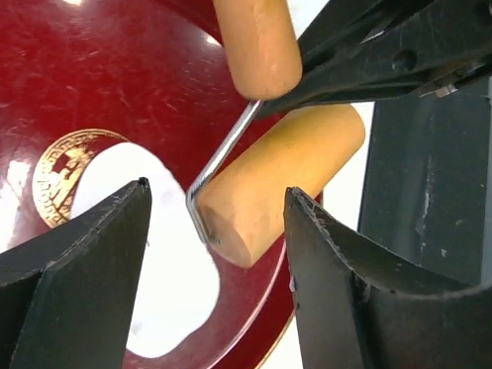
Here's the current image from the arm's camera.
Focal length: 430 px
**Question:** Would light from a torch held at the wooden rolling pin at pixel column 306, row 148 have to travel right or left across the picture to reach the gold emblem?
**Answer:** Left

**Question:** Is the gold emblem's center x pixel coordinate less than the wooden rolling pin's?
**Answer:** Yes

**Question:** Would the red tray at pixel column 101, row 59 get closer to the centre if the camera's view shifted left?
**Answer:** Yes

